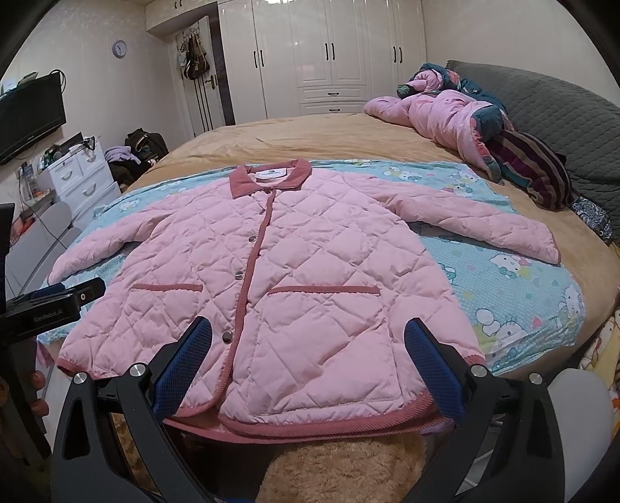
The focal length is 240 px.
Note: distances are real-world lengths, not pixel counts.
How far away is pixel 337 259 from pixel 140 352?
1.020ft

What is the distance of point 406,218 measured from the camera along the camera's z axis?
0.43 m

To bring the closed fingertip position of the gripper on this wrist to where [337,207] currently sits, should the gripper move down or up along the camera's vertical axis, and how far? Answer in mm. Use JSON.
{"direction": "up", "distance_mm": 131}

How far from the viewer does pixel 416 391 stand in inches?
5.93

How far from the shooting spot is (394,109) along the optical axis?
1266 millimetres

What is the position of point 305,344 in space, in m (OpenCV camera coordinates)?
(-0.003, 0.093, 0.237)

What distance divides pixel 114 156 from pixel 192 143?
799 millimetres

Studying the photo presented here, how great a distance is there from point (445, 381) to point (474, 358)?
11.2cm

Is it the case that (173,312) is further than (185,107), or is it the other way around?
(185,107)

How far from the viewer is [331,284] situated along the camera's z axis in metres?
0.31

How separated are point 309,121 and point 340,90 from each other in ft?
4.37

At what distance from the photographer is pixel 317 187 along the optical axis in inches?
22.08

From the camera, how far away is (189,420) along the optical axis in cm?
19.1

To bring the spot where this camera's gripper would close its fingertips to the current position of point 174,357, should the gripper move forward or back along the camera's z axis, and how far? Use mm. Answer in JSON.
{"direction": "back", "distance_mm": 52}

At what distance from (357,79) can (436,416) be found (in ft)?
9.75

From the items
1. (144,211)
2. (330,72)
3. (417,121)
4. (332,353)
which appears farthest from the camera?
(330,72)

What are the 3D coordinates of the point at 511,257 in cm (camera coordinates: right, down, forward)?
(40.3, 0.4, 34.5)

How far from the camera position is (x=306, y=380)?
20.5 centimetres

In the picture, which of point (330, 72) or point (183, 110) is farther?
point (183, 110)

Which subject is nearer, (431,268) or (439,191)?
(431,268)

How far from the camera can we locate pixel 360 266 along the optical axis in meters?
0.33

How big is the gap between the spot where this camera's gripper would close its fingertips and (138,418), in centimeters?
10.0

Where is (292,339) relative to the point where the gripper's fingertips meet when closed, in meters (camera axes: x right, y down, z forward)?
(-0.018, 0.053, 0.115)

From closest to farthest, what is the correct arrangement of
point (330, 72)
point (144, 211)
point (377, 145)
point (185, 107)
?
point (144, 211), point (377, 145), point (330, 72), point (185, 107)

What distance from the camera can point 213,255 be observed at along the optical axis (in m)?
0.38

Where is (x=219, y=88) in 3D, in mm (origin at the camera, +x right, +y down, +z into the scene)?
(-1085, -2055, 2245)

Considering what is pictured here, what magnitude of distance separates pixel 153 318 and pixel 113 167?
6.071ft
